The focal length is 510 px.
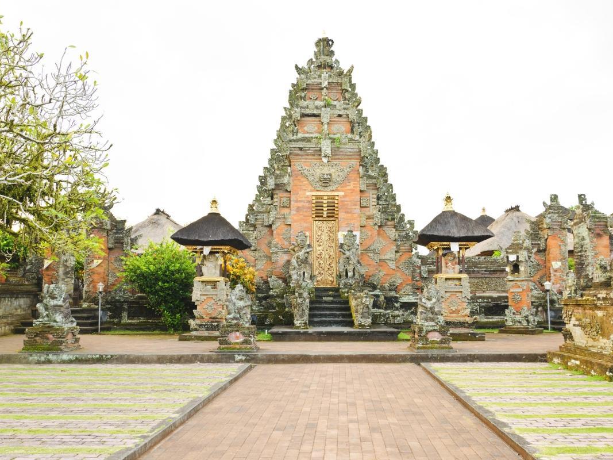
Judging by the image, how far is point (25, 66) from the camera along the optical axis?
10.3m

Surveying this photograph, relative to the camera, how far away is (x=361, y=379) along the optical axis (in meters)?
9.26

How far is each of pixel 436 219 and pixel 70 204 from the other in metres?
11.0

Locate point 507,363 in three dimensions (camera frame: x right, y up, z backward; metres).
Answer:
(4.34, -2.87, -10.98)

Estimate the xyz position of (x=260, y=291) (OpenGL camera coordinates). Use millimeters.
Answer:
(-1767, -2360, -19863)

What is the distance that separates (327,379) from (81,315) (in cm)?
1378

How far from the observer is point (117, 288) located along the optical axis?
68.7 ft

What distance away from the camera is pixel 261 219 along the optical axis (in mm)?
20943

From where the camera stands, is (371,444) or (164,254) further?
(164,254)

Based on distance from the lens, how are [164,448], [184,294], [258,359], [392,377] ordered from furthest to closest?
1. [184,294]
2. [258,359]
3. [392,377]
4. [164,448]

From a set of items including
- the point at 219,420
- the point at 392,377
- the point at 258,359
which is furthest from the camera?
the point at 258,359

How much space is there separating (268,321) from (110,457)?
43.3 ft

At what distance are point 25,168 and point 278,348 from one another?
22.7 ft

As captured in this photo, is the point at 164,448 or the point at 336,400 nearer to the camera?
the point at 164,448

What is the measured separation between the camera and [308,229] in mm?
20066

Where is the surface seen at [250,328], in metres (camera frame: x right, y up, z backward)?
(-1.31, -2.28, -12.01)

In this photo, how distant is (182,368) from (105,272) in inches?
499

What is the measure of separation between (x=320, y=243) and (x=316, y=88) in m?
7.12

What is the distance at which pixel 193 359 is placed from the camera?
1139 centimetres

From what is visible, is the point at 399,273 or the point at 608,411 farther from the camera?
the point at 399,273

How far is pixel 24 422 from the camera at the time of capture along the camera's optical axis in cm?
602

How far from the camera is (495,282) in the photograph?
2311cm

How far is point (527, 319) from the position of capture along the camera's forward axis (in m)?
18.6
